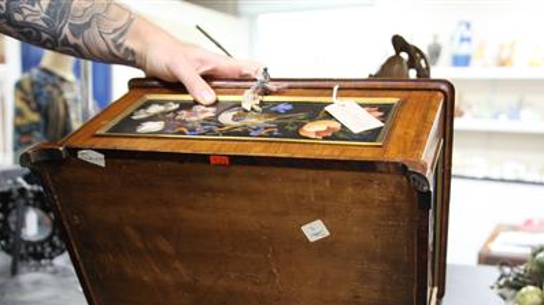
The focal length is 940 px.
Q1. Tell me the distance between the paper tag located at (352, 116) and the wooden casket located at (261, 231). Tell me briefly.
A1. Best guess: 6.3 inches.

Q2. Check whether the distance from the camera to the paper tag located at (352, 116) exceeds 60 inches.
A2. No.

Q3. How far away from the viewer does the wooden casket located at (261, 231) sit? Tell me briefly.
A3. Looks like 40.2 inches.

